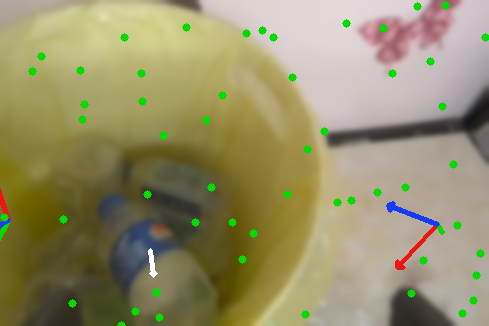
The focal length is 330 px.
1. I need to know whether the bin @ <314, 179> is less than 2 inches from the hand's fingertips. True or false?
false
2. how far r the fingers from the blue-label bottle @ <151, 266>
6.3 inches from the fingertips.
